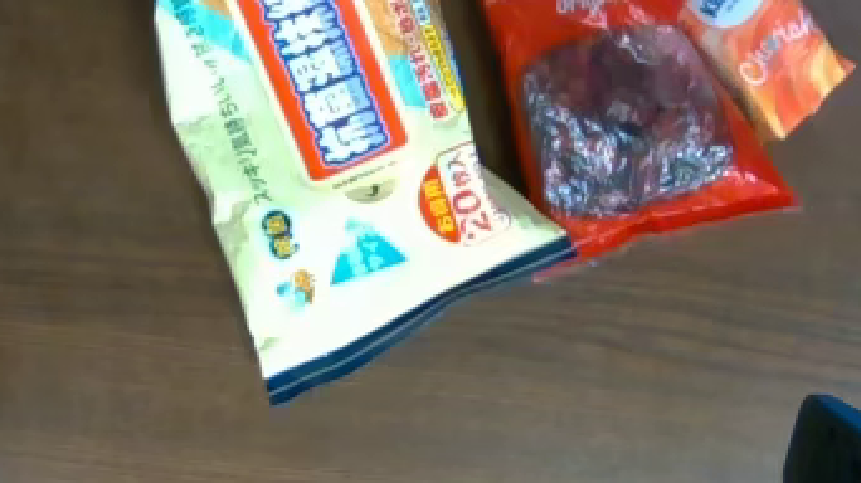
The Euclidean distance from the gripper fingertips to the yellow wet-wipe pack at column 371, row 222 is 23.4cm.
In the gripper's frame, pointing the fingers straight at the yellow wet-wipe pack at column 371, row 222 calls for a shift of 0.8cm to the left and 9.6cm down.
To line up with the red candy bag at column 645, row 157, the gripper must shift right.
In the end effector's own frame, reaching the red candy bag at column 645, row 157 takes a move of 10.1cm to the right, 7.1cm down and 22.3cm forward.
